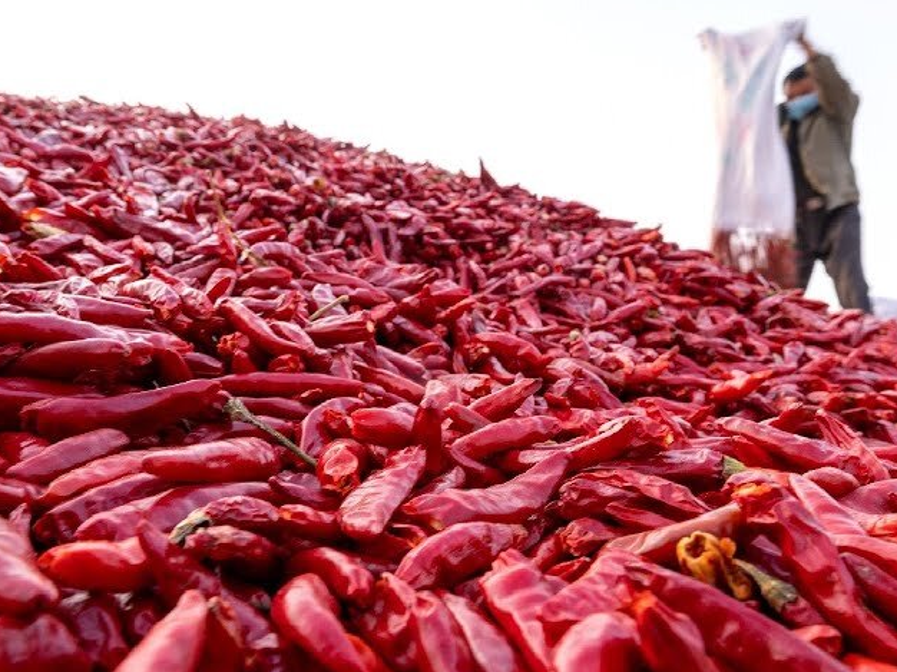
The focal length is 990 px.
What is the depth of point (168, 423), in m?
1.641
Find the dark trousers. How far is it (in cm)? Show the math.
Pixel: (834, 252)
Endpoints: (816, 211), (867, 314)
Span in pixels = sqrt((867 - 816)^2 + (314 - 211)^2) = 115 px
Actual span ≈ 48.1 cm
Distance = focal length * actual span / span in pixels = 990 * 48.1 / 115 = 414.1 cm
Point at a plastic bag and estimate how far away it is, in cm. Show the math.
Pixel: (751, 151)
Endpoints: (747, 30), (757, 268)
Span in pixels = sqrt((757 - 747)^2 + (268 - 30)^2) = 238 px
Actual span ≈ 100.3 cm
Distance = focal length * actual span / span in pixels = 990 * 100.3 / 238 = 417.2 cm
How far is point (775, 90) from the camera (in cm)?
421.7
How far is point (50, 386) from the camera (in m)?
1.604
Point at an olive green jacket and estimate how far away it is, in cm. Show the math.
Pixel: (828, 135)
Endpoints: (823, 55), (833, 207)
Span in pixels = sqrt((833 - 823)^2 + (207 - 55)^2) = 152 px
Actual span ≈ 63.9 cm
Distance = focal length * actual span / span in pixels = 990 * 63.9 / 152 = 416.2 cm
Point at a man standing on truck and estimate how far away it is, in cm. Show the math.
Pixel: (826, 172)
Endpoints: (807, 36), (843, 308)
Span in pixels = sqrt((843 - 807)^2 + (308 - 36)^2) = 274 px
Actual span ≈ 115.2 cm
Distance = focal length * actual span / span in pixels = 990 * 115.2 / 274 = 416.2 cm
